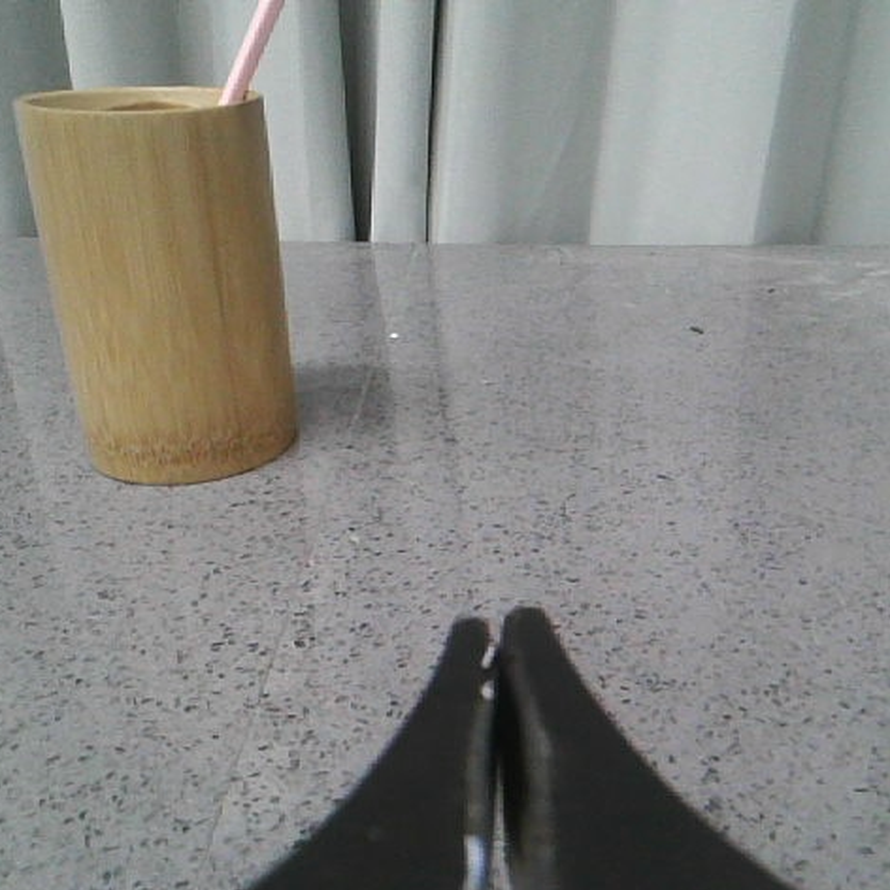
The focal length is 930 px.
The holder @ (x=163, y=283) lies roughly 22.9 centimetres from the fingertips.
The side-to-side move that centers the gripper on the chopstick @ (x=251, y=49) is 9.1 centimetres to the left.
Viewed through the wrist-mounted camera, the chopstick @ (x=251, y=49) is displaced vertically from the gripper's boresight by 8.1 centimetres up.
